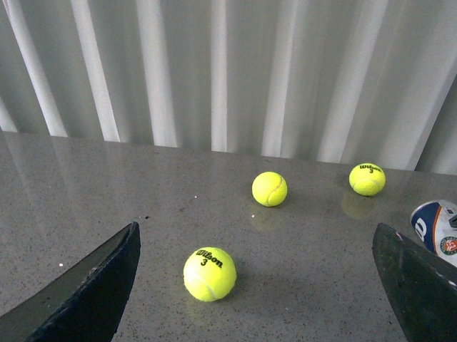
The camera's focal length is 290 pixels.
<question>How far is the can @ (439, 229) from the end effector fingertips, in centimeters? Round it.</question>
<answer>43 centimeters</answer>
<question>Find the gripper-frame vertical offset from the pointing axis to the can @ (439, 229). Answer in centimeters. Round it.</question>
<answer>down by 20 centimeters</answer>
